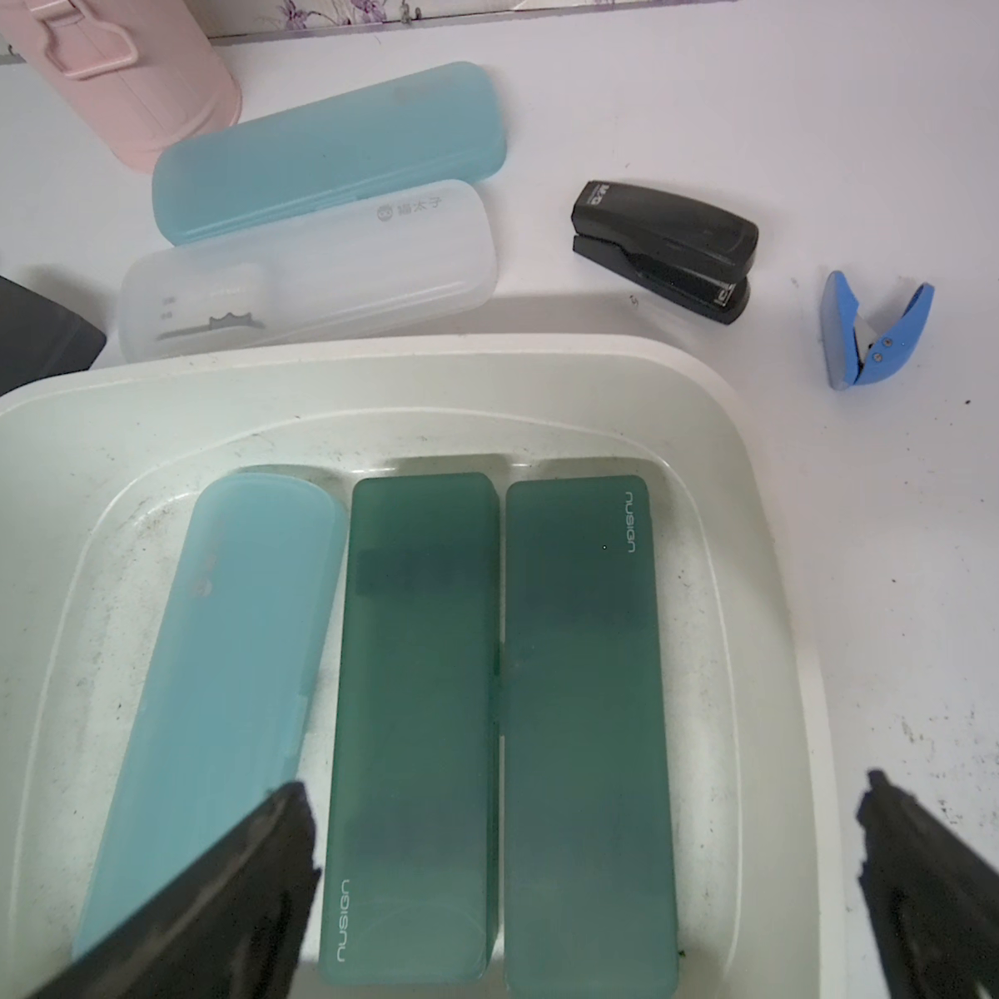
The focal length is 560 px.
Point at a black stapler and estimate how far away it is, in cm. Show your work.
Pixel: (668, 241)
Edges: (574, 205), (746, 276)
Size in pixels = √((746 − 574)² + (276 − 205)²) = 186 px
True size ≈ 10.1 cm
Distance from the camera = focal length × true size / size in pixels = 560 × 10.1 / 186 = 30.4 cm
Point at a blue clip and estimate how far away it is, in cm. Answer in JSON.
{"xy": [857, 362], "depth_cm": 28.6}
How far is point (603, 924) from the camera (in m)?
0.224
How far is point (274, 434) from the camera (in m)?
0.287
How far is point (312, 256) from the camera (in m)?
0.334
